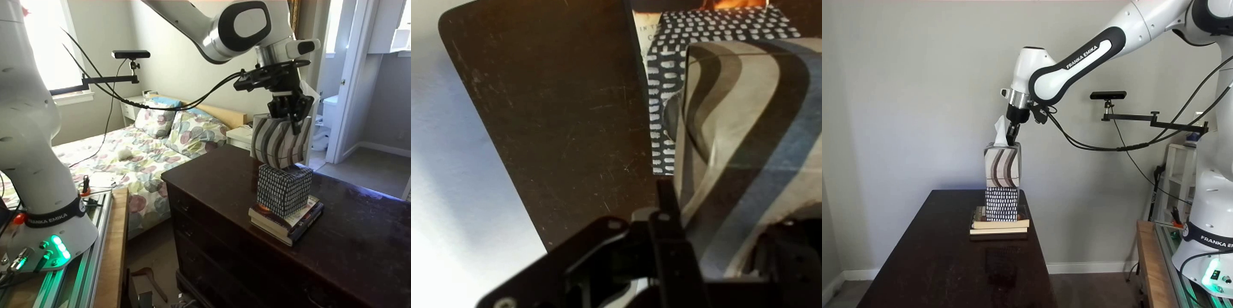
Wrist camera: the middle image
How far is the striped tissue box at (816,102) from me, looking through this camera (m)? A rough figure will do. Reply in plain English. The striped tissue box at (816,102) has a depth from the camera of 0.12m.
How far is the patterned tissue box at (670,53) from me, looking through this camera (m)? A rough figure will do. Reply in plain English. The patterned tissue box at (670,53) has a depth from the camera of 0.25m.
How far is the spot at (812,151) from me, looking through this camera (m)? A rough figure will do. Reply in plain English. The spot at (812,151) has a depth from the camera of 0.11m.
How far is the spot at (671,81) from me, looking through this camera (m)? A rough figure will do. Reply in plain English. The spot at (671,81) has a depth from the camera of 0.26m.
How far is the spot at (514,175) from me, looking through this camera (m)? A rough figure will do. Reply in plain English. The spot at (514,175) has a depth from the camera of 0.59m.
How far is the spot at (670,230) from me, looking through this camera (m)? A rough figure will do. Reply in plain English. The spot at (670,230) has a depth from the camera of 0.12m.
